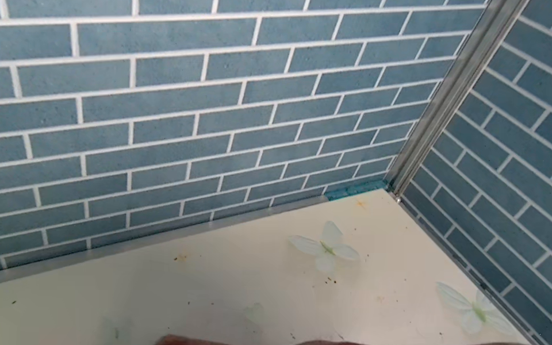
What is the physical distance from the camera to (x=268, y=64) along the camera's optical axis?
1.705ft

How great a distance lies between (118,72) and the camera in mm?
408

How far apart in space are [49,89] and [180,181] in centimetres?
24.3

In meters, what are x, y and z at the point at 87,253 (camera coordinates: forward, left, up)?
(0.550, 0.292, -0.118)

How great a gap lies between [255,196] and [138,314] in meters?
0.286

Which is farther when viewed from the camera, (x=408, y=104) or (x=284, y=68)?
(x=408, y=104)

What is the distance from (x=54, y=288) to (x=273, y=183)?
1.288 feet

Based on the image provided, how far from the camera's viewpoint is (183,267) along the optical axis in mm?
580

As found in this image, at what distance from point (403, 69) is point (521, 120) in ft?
0.635

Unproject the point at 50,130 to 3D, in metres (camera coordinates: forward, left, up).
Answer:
(0.404, 0.263, 0.045)

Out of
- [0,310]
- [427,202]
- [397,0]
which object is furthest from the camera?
[427,202]

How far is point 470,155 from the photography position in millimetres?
784

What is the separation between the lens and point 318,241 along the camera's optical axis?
700mm

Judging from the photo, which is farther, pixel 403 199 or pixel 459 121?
pixel 403 199

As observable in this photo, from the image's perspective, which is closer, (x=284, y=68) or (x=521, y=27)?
(x=284, y=68)

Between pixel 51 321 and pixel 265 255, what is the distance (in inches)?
13.11

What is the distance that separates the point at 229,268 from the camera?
1.984ft

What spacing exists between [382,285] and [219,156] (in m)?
0.328

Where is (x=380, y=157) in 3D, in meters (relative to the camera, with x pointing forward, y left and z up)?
(0.833, -0.195, 0.027)

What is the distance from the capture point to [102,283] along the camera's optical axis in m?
0.518

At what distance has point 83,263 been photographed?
0.529 metres

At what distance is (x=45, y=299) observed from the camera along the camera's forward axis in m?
0.475

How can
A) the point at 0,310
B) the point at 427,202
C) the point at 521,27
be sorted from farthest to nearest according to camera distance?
the point at 427,202 > the point at 521,27 > the point at 0,310
